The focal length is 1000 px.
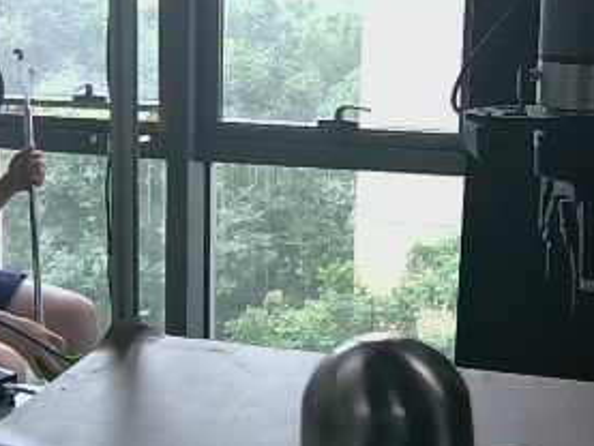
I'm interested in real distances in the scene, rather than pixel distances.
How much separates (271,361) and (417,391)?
120.4 centimetres

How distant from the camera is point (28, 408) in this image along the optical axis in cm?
118.4

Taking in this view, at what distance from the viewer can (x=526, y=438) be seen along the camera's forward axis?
1128mm

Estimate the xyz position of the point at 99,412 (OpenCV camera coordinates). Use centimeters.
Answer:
(-22.7, 21.8, 117.4)

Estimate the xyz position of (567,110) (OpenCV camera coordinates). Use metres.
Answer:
(0.228, -0.095, 0.831)

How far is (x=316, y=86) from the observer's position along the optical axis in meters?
2.735

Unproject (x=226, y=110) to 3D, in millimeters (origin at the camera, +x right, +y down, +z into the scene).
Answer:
(-200, -319, 2811)

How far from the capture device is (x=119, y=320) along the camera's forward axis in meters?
1.416

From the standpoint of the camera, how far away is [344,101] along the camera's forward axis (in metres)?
2.727

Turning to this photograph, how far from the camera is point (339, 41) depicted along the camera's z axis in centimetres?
269.2

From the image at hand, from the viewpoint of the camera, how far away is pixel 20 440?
110.3 centimetres

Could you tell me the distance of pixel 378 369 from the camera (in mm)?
152

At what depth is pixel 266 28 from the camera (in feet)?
8.957
